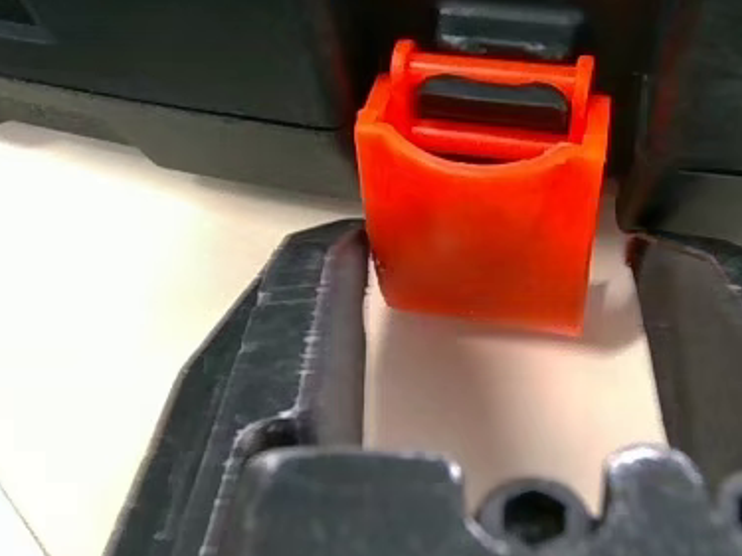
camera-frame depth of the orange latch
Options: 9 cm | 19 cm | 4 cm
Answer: 9 cm
